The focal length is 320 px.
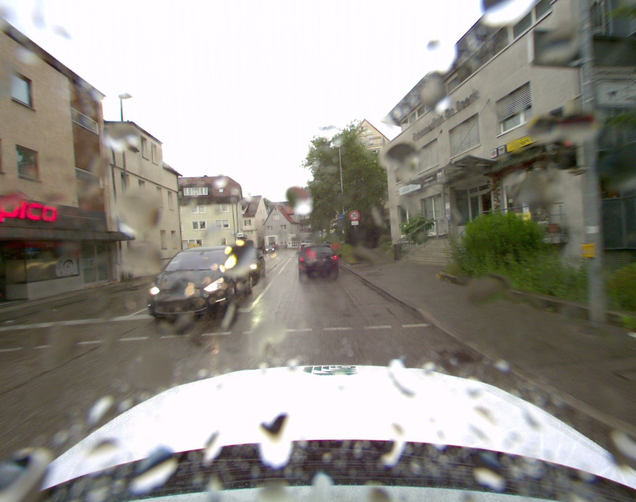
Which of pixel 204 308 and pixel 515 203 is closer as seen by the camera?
pixel 204 308

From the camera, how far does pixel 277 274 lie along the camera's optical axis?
53.9 feet

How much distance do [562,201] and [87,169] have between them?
2017cm

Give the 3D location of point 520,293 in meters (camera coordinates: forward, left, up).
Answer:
(6.35, -4.01, -0.83)

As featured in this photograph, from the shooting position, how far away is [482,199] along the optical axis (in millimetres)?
16735

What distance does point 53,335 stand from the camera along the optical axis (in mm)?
6792

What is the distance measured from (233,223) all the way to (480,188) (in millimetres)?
44212

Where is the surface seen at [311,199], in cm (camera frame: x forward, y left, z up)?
(3384, 65, 531)

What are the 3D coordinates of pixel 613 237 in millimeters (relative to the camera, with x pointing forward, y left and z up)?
(10653, -9938, 444)

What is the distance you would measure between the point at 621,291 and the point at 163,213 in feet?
79.5

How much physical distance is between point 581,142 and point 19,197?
16.0m

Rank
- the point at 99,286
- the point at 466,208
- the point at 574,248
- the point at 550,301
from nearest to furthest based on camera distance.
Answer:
the point at 550,301 → the point at 574,248 → the point at 99,286 → the point at 466,208

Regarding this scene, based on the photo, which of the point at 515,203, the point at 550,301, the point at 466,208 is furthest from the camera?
the point at 466,208

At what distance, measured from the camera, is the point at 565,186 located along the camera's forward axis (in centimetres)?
1076

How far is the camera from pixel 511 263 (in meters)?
8.73

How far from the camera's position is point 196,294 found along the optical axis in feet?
22.6

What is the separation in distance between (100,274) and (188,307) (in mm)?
12602

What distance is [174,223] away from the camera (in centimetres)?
2498

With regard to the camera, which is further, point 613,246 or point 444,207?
point 444,207

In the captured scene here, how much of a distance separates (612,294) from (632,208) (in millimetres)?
7486

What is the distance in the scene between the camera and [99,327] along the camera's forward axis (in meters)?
7.18

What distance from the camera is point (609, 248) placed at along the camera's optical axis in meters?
10.8

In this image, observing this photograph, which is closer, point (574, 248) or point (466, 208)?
point (574, 248)
